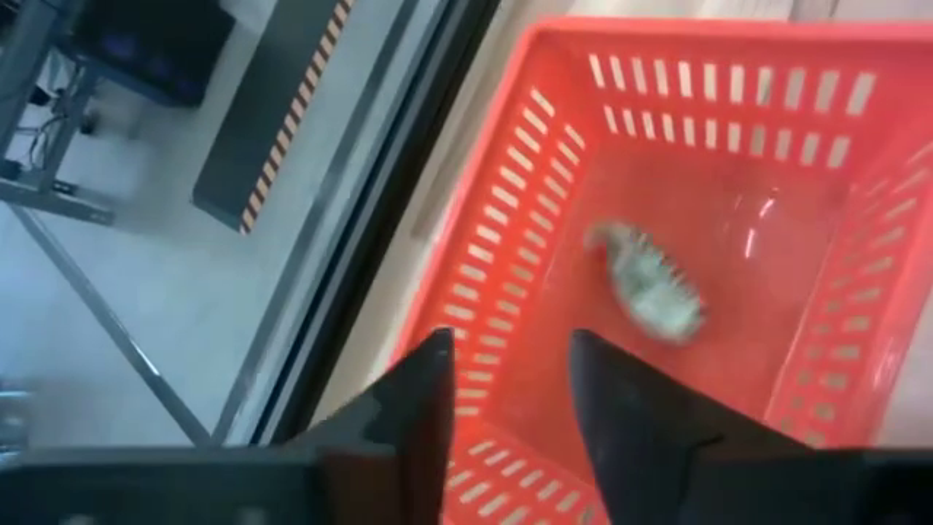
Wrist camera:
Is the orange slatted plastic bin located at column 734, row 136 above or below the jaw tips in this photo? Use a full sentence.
In the photo, the orange slatted plastic bin located at column 734, row 136 is above the jaw tips.

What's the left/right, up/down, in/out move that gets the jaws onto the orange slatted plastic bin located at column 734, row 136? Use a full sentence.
The displacement from the fingertips to the orange slatted plastic bin in the end-effector frame is 7.3 cm to the right, 4.3 cm up and 5.8 cm forward.

